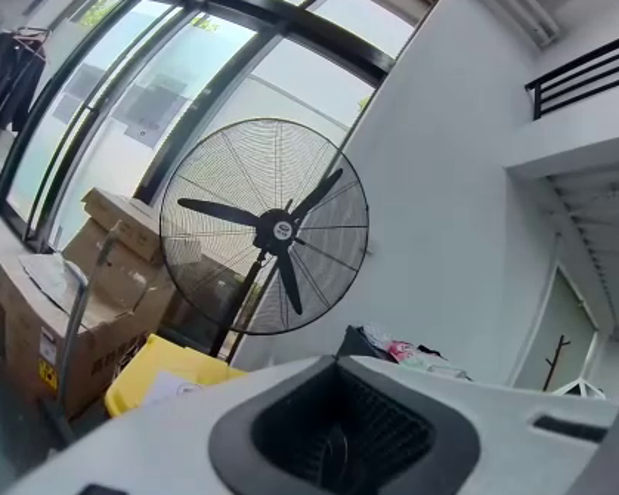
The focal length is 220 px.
Which sits in front relative to the camera, the spot at pixel [263, 330] or the spot at pixel [432, 339]?
the spot at pixel [263, 330]

What depth does the camera see the spot at pixel [308, 77] at? Roughly is fine.
1.5 m

For this image, determine the depth of the spot at pixel [510, 113]. Roughly is fine.
1.4 m

The spot at pixel [216, 186] or the spot at pixel [310, 117], which one's closer?
the spot at pixel [216, 186]

i need the depth for the spot at pixel [160, 96]
Roughly is fine.
1.4 m

The spot at pixel [160, 96] from the spot at pixel [310, 117], distance? Roughly is fine.
1.2 m

Could you work out the distance between the spot at pixel [510, 113] and the spot at pixel [432, 339]? Roughly is fine.
2.1 m

Judging from the image, how far is the spot at pixel [263, 330] from the spot at pixel [216, 186]? Roughly is fine.
0.5 m

